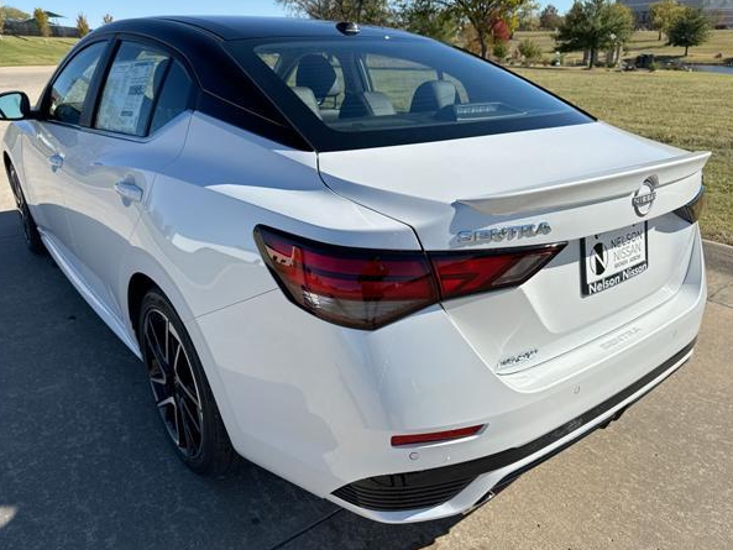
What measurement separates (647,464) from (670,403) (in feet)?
1.74

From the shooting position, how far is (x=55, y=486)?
228 cm

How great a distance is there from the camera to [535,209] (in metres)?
1.52

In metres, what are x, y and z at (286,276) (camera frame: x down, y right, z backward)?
(0.00, -0.20, -1.54)

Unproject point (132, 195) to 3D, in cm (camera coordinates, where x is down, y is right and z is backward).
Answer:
(-29, -86, -222)

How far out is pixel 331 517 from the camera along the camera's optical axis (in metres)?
2.17

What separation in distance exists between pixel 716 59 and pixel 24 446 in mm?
73702

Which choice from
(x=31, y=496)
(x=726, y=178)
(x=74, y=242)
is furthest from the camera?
(x=726, y=178)

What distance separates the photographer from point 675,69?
141 feet

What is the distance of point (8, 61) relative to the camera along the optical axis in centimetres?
3888

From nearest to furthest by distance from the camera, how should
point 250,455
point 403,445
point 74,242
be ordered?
1. point 403,445
2. point 250,455
3. point 74,242

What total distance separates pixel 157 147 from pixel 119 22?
3.77 ft

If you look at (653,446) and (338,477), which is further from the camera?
(653,446)

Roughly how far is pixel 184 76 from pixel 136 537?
1.64 m

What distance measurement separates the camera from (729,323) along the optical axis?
143 inches

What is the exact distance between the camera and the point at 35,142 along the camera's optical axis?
3.66m

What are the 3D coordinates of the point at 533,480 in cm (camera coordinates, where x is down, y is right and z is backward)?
(81, 65, -237)

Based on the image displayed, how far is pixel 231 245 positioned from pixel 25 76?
3034cm

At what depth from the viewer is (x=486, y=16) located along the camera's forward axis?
127 ft

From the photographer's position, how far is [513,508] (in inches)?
87.3

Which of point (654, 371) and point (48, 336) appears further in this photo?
point (48, 336)

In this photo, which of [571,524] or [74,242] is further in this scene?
[74,242]

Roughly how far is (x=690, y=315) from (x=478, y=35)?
39962 millimetres
